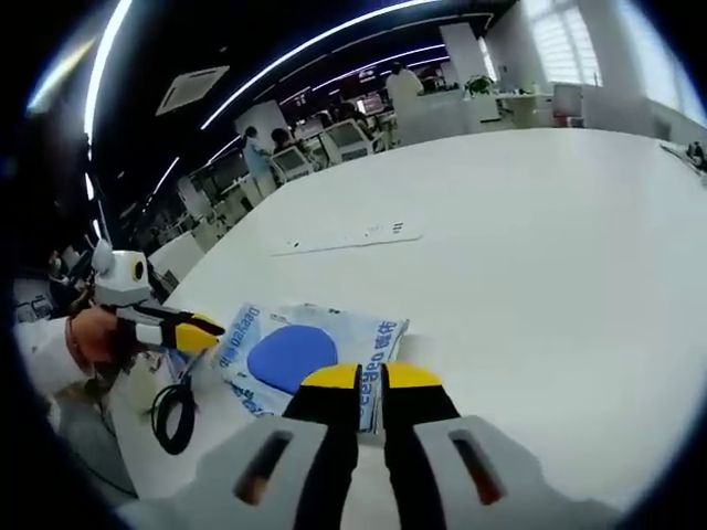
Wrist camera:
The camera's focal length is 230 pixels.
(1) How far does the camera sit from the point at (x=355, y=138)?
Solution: approx. 229.1 cm
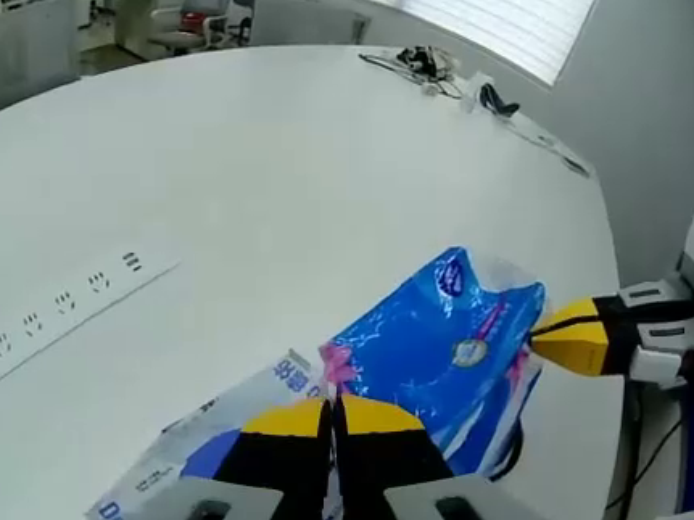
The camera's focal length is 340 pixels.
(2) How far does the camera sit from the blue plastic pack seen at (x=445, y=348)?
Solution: approx. 14.1 cm
